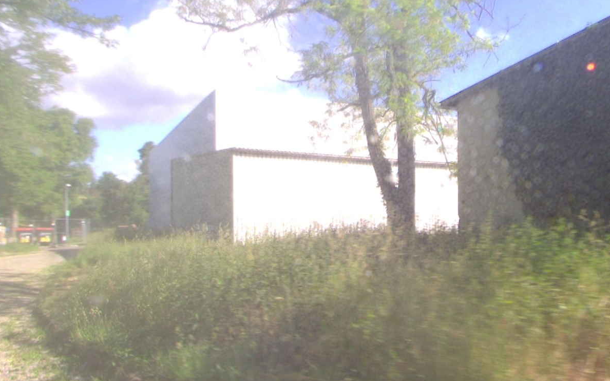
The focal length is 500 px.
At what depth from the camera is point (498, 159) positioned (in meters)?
12.0

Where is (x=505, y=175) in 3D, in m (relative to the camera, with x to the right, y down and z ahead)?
(4.85, -0.36, 11.83)

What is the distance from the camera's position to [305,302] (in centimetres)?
510

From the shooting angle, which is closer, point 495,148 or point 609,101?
point 609,101

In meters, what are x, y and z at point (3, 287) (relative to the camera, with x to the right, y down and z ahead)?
(-7.90, 2.48, 13.96)

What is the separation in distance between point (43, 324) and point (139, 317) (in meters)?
2.98

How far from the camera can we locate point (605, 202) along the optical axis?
9.23 metres

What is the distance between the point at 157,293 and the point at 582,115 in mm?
8669

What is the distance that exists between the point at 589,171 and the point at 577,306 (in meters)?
6.96

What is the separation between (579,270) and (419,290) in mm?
1515

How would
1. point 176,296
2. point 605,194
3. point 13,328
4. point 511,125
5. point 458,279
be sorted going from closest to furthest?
1. point 458,279
2. point 176,296
3. point 13,328
4. point 605,194
5. point 511,125

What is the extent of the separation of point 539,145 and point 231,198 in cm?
1350

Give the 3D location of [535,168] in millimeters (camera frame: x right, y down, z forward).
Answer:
(5150, -486, 10872)

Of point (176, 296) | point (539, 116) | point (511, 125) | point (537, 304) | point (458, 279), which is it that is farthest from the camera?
point (511, 125)

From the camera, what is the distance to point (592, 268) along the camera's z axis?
4523 millimetres

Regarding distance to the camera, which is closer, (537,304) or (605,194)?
(537,304)

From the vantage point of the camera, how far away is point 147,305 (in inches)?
276

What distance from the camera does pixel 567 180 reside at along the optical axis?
1008cm

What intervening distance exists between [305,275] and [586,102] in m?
7.47

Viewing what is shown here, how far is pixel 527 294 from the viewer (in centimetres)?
396

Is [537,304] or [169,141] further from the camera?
[169,141]

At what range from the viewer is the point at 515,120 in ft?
37.7

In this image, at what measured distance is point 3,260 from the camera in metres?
24.2
